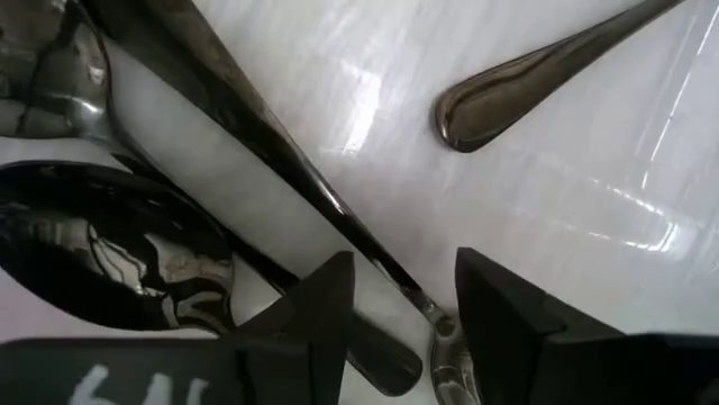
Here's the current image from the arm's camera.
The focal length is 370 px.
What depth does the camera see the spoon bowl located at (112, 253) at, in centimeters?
7.2 cm.
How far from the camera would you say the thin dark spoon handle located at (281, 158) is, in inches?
3.2 in.
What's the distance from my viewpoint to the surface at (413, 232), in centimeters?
9.8 cm.
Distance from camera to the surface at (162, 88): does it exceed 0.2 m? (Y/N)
N.
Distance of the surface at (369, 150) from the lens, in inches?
3.5 in.
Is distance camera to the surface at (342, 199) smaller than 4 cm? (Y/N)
N.
